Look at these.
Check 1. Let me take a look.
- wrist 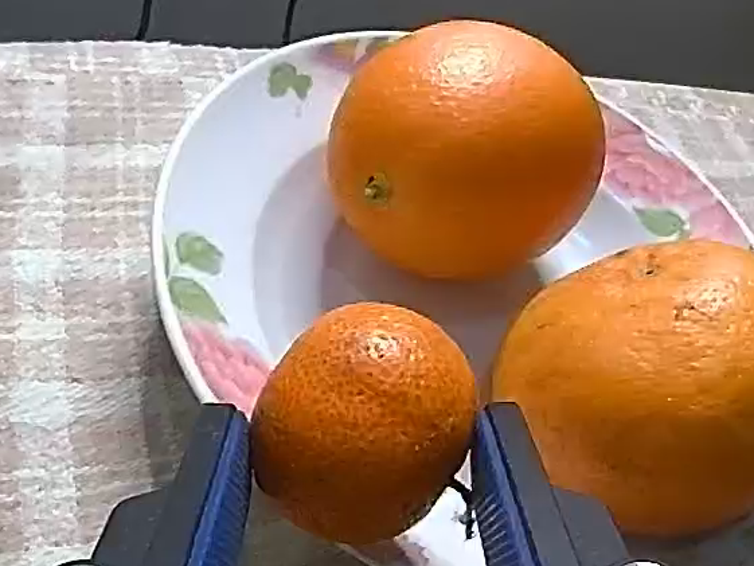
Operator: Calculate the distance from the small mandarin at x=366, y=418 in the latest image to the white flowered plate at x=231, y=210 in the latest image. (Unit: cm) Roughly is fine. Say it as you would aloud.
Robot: nine centimetres
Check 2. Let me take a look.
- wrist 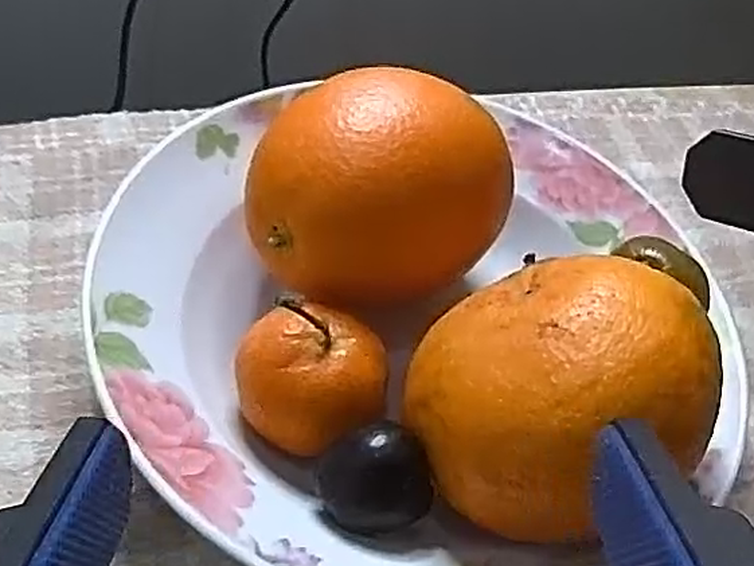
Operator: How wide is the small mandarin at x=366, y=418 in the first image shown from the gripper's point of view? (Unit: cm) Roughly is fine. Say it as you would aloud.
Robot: three centimetres
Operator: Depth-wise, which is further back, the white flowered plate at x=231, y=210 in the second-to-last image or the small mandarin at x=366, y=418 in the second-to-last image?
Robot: the white flowered plate
